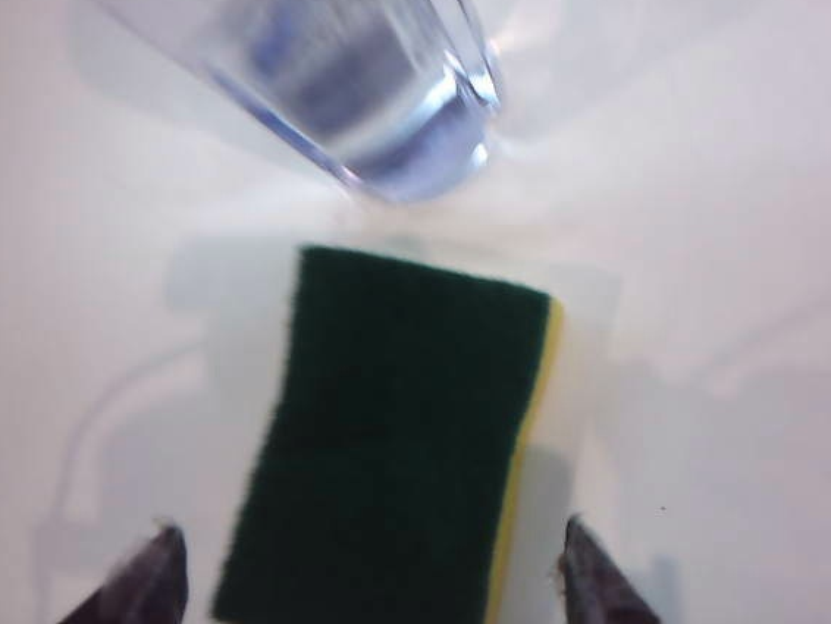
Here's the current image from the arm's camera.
What is the fingertip distance to the sponge in cm? Reply in plain English.
Answer: 8.0 centimeters away.
